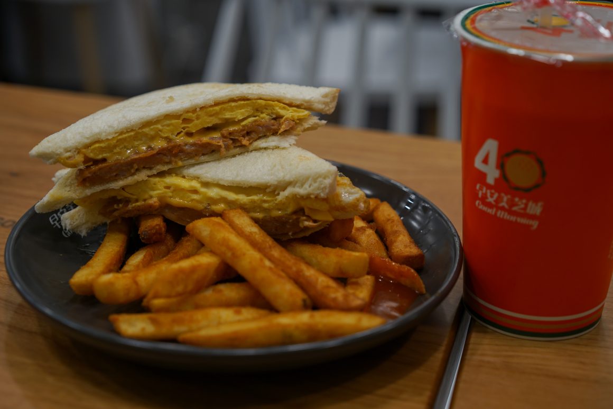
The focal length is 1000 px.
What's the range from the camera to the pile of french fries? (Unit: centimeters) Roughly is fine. around 41 cm
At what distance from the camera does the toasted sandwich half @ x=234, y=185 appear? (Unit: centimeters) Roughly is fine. around 48 cm
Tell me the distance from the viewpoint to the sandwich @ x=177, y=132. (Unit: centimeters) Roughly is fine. around 50 cm
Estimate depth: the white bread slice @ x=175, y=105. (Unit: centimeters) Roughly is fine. around 50 cm
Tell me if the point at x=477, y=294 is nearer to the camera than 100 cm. yep
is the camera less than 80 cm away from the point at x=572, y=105 yep
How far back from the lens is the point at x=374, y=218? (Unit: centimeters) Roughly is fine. around 50 cm
